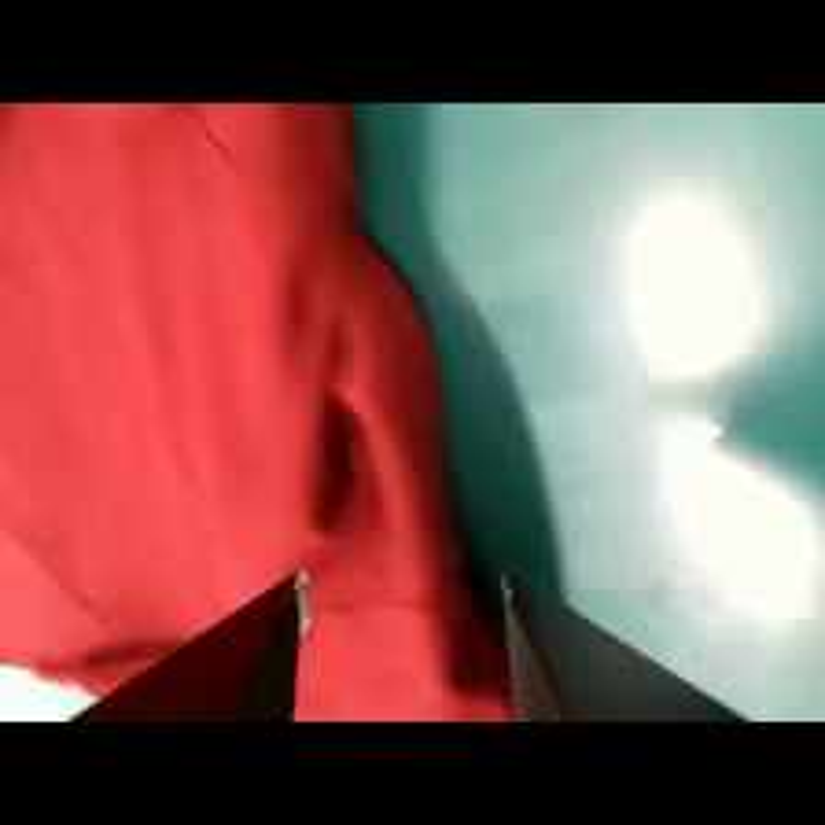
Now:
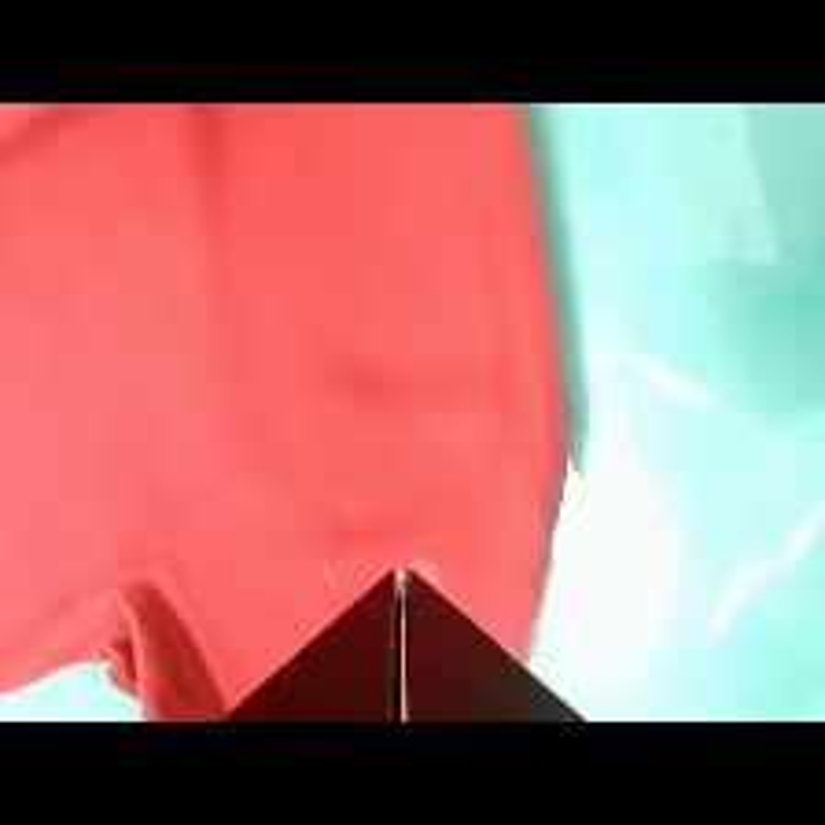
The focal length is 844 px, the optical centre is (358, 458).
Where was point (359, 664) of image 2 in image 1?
on the gripper
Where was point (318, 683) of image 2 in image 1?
on the gripper
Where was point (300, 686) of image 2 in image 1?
on the gripper
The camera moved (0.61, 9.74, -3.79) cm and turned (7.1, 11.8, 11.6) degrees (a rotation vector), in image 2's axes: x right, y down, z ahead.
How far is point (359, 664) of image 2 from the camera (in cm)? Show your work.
Match in image 1: it moves with the camera, so can't triangulate
Depth by eye ≈ 14.5 cm
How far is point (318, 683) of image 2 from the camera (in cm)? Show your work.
Match in image 1: it moves with the camera, so can't triangulate
Depth by eye ≈ 13.7 cm
